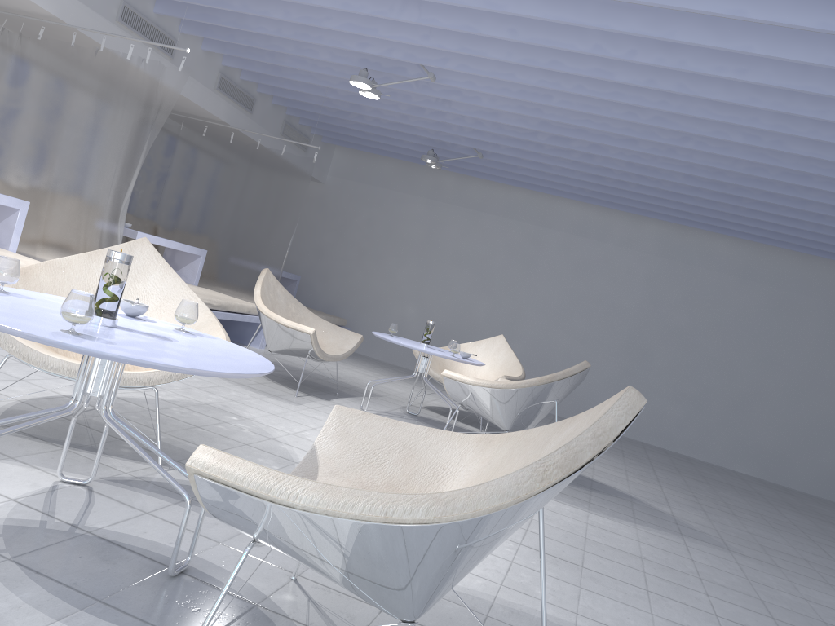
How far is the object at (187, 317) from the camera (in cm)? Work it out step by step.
Opposite edges: (185, 299), (185, 331)
Physical size ≈ 9.6 cm
Size in the image = 331 − 299 = 32 px
Focal length ≈ 720 px
Distance from the camera = focal length × physical size / size in the image = 720 × 9.6 / 32 = 216.0 cm
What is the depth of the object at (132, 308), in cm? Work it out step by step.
Opposite edges: (120, 307), (148, 306)
Physical size ≈ 8.3 cm
Size in the image = √((148 − 120)² + (307 − 306)²) = 28 px
Distance from the camera = focal length × physical size / size in the image = 720 × 8.3 / 28 = 213.4 cm
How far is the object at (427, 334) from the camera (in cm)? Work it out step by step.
Opposite edges: (431, 320), (425, 344)
Physical size ≈ 17.4 cm
Size in the image = √((431 − 425)² + (344 − 320)²) = 25 px
Distance from the camera = focal length × physical size / size in the image = 720 × 17.4 / 25 = 501.1 cm
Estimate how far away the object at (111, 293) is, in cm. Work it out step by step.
Opposite edges: (121, 252), (103, 322)
Physical size ≈ 18.3 cm
Size in the image = √((121 − 103)² + (322 − 252)²) = 72 px
Distance from the camera = focal length × physical size / size in the image = 720 × 18.3 / 72 = 183.0 cm
